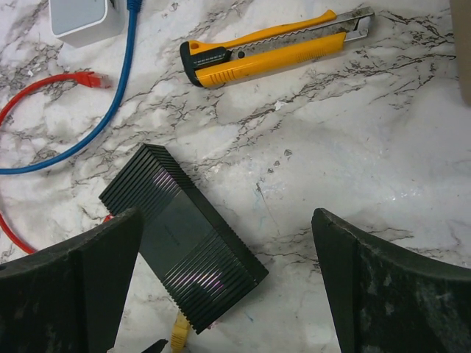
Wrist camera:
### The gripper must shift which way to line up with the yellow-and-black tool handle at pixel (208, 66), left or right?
Left

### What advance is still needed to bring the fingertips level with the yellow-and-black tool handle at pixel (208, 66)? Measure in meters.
0.130 m

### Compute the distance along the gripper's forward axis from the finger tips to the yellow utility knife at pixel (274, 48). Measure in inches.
5.0 in

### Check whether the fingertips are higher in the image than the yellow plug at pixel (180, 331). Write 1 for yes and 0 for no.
1

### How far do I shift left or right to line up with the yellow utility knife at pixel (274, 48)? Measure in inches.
1.3 in right

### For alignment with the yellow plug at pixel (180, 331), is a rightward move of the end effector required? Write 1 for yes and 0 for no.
0

